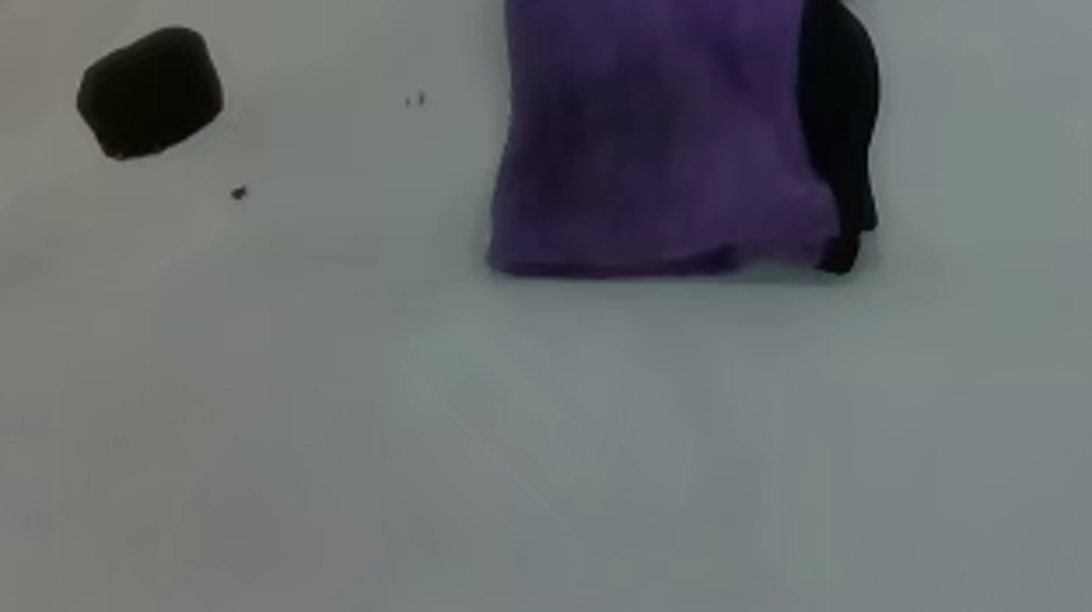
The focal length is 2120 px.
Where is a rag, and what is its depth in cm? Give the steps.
Location: (673, 103)
Endpoints: (510, 61), (880, 85)
Size in pixels = sqrt((880 - 510)^2 + (85 - 61)^2) = 371 px
Real size ≈ 10.4 cm
Depth = focal length * real size / size in pixels = 2120 * 10.4 / 371 = 59.4 cm
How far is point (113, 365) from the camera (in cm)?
55.5
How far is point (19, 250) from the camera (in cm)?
57.5
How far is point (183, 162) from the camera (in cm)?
58.9
